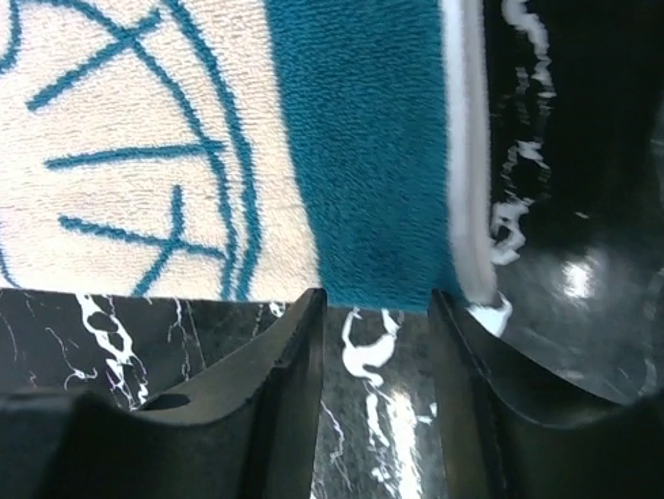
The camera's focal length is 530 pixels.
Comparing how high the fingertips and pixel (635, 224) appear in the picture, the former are lower.
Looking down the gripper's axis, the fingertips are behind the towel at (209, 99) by 4.4 cm.
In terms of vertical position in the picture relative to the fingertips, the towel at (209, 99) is further up.
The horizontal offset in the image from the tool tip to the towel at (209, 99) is 4.7 cm to the left.
